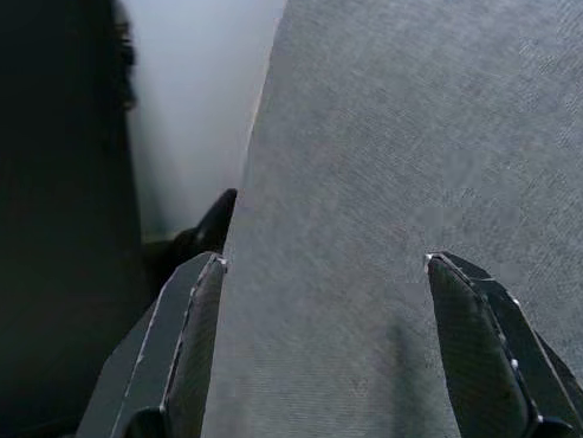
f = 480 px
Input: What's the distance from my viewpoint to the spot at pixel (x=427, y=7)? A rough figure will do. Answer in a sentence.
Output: The spot at pixel (x=427, y=7) is at a depth of 176 millimetres.
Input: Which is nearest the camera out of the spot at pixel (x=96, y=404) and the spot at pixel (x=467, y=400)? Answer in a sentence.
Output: In the depth comparison of the spot at pixel (x=96, y=404) and the spot at pixel (x=467, y=400), the closer one is the spot at pixel (x=96, y=404).
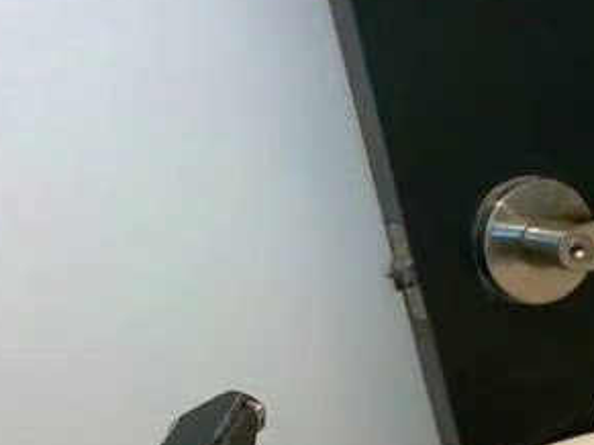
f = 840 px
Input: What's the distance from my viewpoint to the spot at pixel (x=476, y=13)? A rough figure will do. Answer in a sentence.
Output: The spot at pixel (x=476, y=13) is at a depth of 388 millimetres.
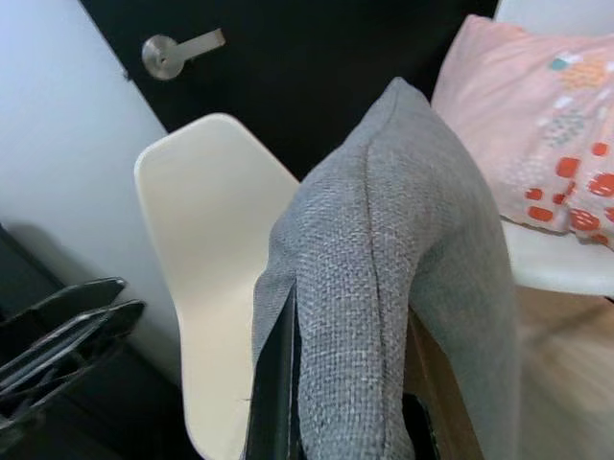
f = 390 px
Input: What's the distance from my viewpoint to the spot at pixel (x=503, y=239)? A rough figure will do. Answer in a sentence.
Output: The spot at pixel (x=503, y=239) is at a depth of 152 millimetres.
